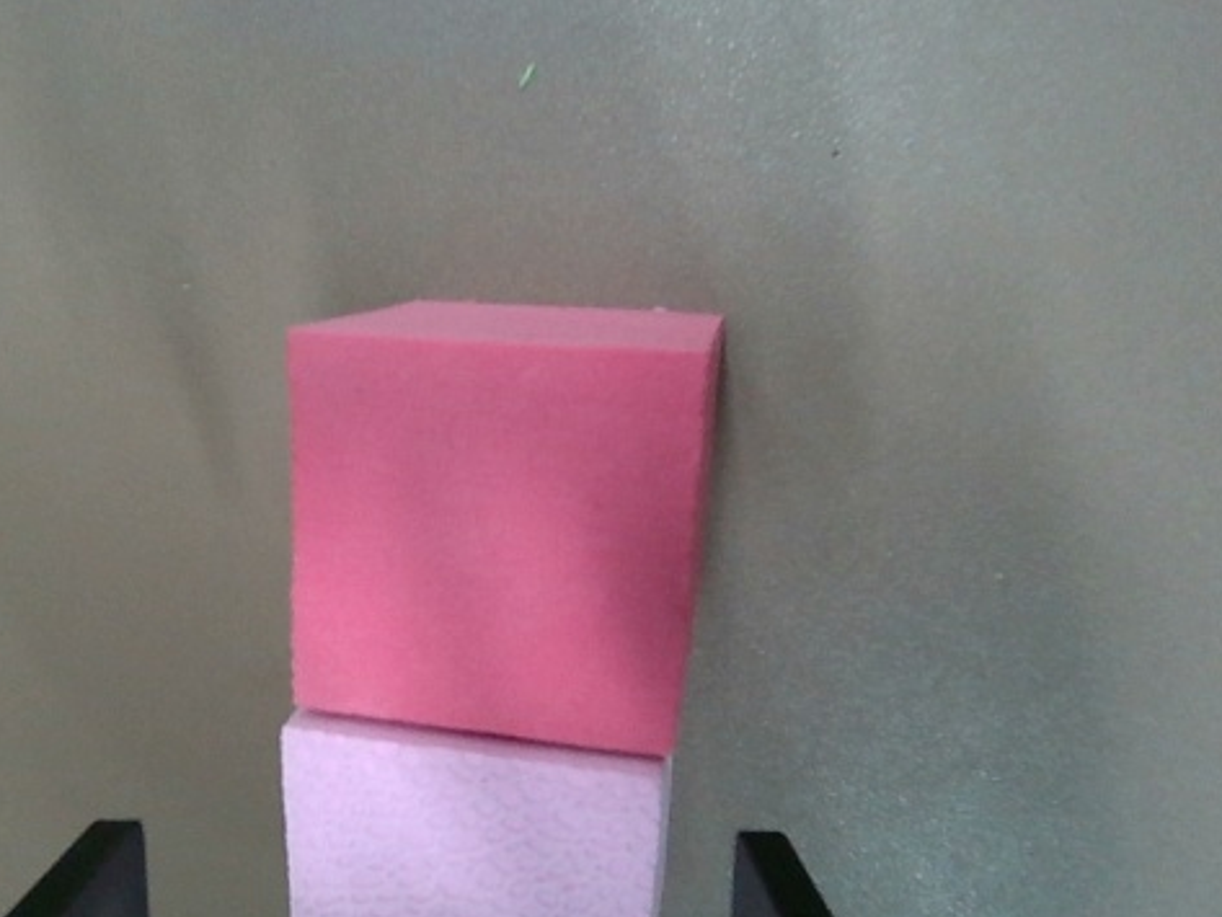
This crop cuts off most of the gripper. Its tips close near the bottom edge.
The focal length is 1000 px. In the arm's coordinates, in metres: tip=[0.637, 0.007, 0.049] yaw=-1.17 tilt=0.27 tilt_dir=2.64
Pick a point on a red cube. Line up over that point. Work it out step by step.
Red cube: pixel (502, 515)
Going straight down, the gripper lands at: (441, 880)
Error right in the picture ≈ 0.012 m
Error up in the picture ≈ 0.063 m
Picture right, in the arm's axes = (cos(yaw), sin(yaw)) = (cos(-1.17), sin(-1.17)) = (0.390, -0.921)
Picture up, in the arm's axes = (-sin(yaw), cos(yaw)) = (0.921, 0.390)
Move = error right × picture right + error up × picture up = 0.012 × (0.390, -0.921) + 0.063 × (0.921, 0.390) = (0.063, 0.014) m
New position = tip + move = (0.637, 0.007) + (0.063, 0.014) = (0.700, 0.021) m
Distance to move = √(0.063² + 0.014²) = 0.065 m
Lined up to begin with (within 0.02 m)? 0.065 ≥ 0.02, so no
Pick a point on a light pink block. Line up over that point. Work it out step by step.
Light pink block: pixel (479, 907)
Going straight down, the gripper lands at: (441, 880)
Error right in the picture ≈ 0.008 m
Error up in the picture ≈ 0.000 m
Picture right, in the arm's axes = (cos(yaw), sin(yaw)) = (cos(-1.17), sin(-1.17)) = (0.390, -0.921)
Picture up, in the arm's axes = (-sin(yaw), cos(yaw)) = (0.921, 0.390)
Move = error right × picture right + error up × picture up = 0.008 × (0.390, -0.921) + 0.000 × (0.921, 0.390) = (0.003, -0.007) m
New position = tip + move = (0.637, 0.007) + (0.003, -0.007) = (0.640, 0.000) m
Distance to move = √(0.003² + (-0.007)²) = 0.008 m
Lined up to begin with (within 0.02 m)? 0.008 < 0.02, so yes
